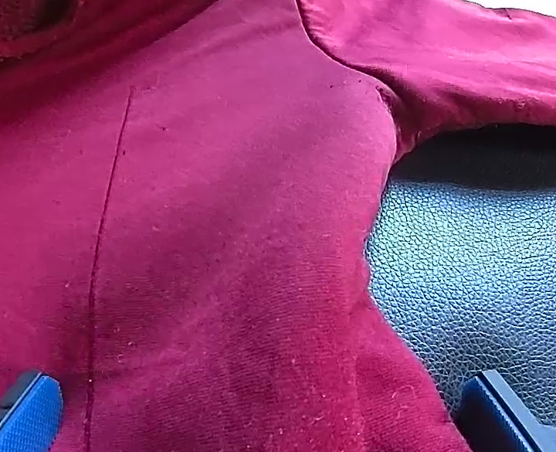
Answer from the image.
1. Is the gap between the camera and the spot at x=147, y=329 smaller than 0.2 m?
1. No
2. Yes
2. Yes
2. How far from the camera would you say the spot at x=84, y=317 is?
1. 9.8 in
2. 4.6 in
2. 4.6 in
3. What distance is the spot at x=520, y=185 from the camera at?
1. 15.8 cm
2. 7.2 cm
1. 15.8 cm
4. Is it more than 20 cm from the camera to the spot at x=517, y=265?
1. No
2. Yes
1. No
